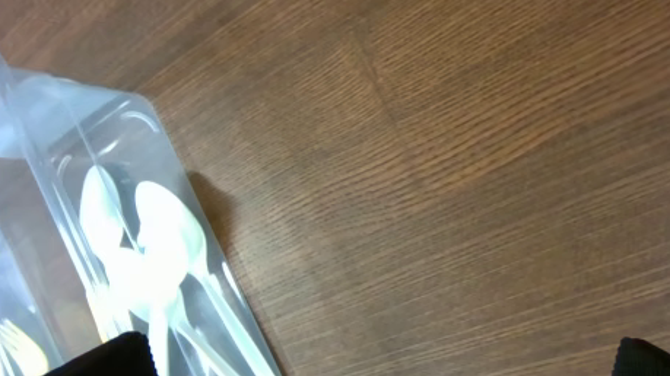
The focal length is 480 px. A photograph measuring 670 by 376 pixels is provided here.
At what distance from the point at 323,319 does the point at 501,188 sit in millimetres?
127

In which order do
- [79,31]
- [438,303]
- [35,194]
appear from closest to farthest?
[438,303], [79,31], [35,194]

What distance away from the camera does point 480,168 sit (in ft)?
0.772

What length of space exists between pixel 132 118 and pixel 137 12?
6.8 cm

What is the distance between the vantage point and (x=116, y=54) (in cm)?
32.3

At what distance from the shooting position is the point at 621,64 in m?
0.206

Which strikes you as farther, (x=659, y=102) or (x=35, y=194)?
(x=35, y=194)

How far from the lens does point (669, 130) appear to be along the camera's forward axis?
20.0 centimetres

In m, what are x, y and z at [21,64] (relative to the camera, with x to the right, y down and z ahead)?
(-0.222, -0.088, 0.358)

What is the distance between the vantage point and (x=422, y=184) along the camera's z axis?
248 millimetres

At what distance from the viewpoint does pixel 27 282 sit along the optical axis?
37.3 cm

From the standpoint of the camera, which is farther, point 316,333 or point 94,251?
point 94,251

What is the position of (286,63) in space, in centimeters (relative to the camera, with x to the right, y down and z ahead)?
(-2.7, -7.1, 27.4)

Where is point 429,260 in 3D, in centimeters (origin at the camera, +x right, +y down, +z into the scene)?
(5.1, 3.9, 25.0)

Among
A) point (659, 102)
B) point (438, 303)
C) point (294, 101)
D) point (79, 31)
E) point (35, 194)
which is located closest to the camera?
point (659, 102)

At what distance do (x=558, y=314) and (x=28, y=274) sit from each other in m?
0.367

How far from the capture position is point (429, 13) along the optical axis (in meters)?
0.239

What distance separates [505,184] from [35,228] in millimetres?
332

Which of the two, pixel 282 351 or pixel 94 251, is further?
pixel 94 251

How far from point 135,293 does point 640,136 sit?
11.99 inches

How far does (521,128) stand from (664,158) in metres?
0.065

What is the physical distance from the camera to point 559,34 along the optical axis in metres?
0.215

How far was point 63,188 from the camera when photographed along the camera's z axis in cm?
34.8
